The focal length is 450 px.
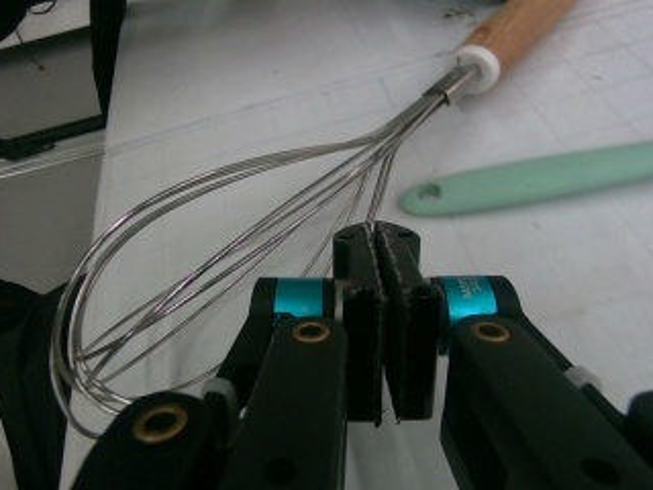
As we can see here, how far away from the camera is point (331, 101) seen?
7.28 inches

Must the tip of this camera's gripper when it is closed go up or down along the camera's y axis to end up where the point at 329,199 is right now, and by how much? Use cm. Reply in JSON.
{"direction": "up", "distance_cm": 2.2}

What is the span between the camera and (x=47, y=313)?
278 mm

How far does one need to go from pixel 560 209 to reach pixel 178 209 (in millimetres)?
130

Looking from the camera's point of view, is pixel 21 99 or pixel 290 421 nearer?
pixel 290 421

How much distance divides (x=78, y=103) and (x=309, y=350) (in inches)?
59.39

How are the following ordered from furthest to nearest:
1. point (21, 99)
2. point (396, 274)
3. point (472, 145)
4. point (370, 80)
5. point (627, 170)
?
point (21, 99)
point (370, 80)
point (472, 145)
point (627, 170)
point (396, 274)

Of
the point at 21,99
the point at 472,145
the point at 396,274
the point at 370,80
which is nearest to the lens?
the point at 396,274

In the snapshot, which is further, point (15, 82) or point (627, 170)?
point (15, 82)

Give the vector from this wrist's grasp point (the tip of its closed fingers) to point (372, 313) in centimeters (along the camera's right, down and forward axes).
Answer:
(-0.1, 0.5, -3.6)

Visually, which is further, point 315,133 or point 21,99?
point 21,99

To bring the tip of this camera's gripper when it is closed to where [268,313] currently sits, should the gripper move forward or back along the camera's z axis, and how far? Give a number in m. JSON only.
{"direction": "back", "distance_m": 0.030}

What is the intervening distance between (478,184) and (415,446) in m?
0.079

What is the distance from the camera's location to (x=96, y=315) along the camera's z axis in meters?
0.143

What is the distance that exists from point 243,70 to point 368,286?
16.5 centimetres

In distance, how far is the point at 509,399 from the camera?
0.181 ft

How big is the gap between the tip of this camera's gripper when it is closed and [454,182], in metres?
0.050

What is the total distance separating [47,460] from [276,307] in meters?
0.209

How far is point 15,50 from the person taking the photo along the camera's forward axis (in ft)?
5.151

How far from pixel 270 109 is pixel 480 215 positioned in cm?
10.0

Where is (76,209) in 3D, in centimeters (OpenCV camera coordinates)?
(-60.1, -8.6, 106.3)

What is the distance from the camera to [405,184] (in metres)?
0.152

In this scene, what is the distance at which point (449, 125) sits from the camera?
0.165 m

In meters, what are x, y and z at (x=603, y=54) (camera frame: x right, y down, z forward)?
(0.110, -0.076, 0.174)

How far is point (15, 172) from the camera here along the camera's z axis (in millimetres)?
1192

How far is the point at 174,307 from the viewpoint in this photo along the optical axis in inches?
5.50

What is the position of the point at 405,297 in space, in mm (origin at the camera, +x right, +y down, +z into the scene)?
(13, 9, 75)
